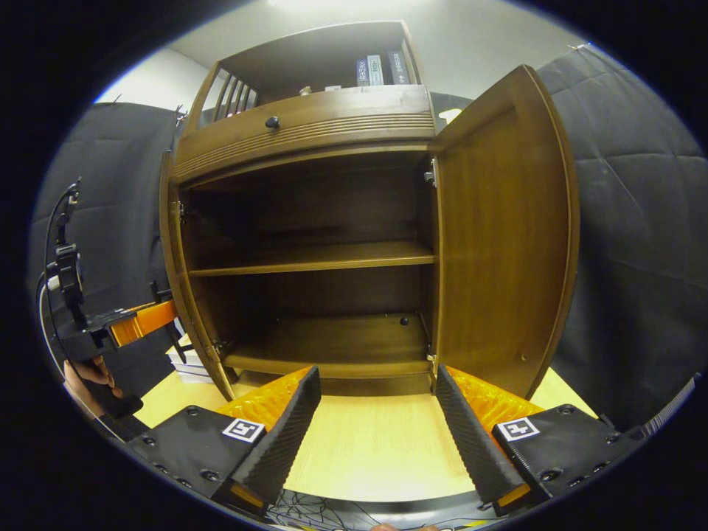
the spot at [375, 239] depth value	745 mm
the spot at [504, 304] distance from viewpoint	175 mm
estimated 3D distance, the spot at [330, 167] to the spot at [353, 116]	161 mm
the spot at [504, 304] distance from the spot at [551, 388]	491 mm
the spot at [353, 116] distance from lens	331 mm
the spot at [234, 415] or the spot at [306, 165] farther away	the spot at [306, 165]
